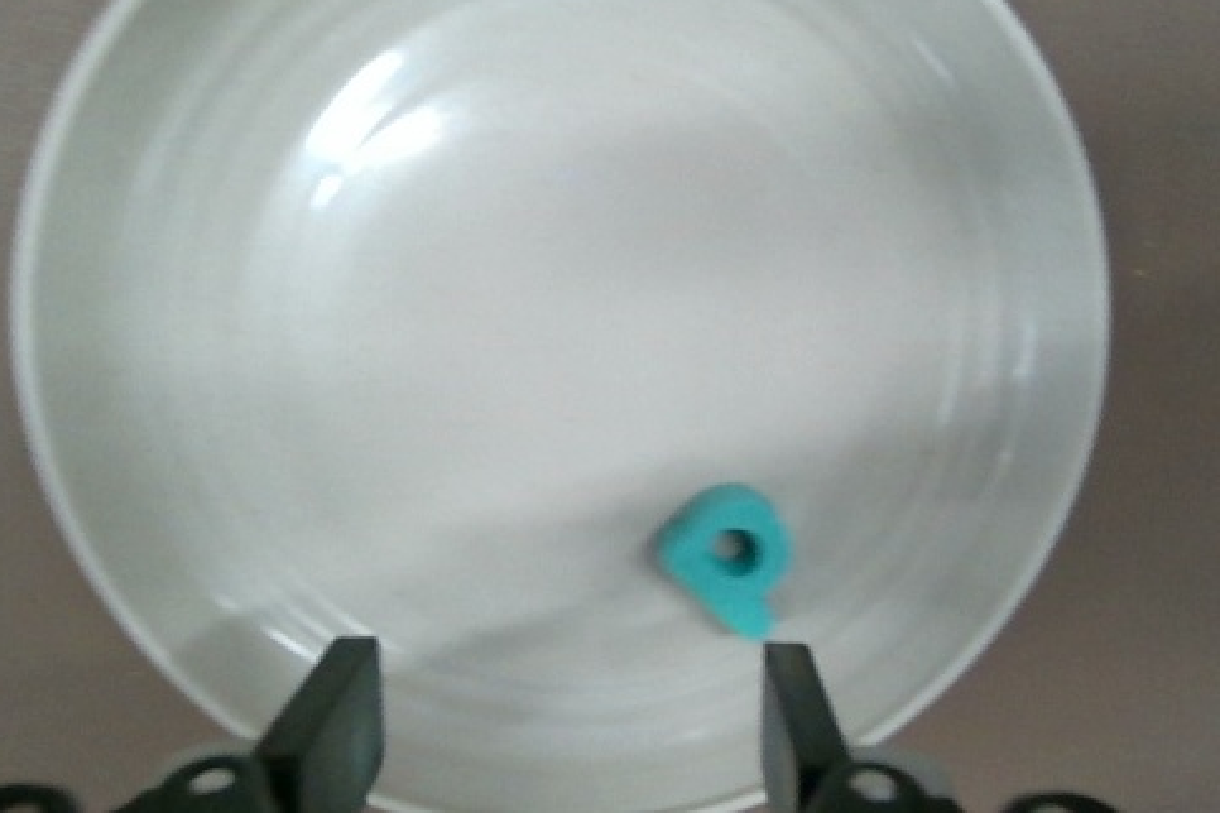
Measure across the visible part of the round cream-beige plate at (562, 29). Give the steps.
Physical span ≈ 19.8 cm
Opposite edges: (80, 53), (1043, 560)
Span in pixels = √((1043 − 80)² + (560 − 53)²) = 1088 px
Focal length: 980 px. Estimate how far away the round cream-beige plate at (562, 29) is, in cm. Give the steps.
Depth = focal length × physical span ÷ span in pixels = 980 × 19.8 ÷ 1088 = 17.8 cm
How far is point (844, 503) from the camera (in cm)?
20.8
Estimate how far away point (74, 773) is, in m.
0.220
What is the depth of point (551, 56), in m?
0.184
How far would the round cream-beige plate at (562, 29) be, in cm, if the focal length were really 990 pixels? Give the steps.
Depth = focal length × physical span ÷ span in pixels = 990 × 19.8 ÷ 1088 = 18.0 cm
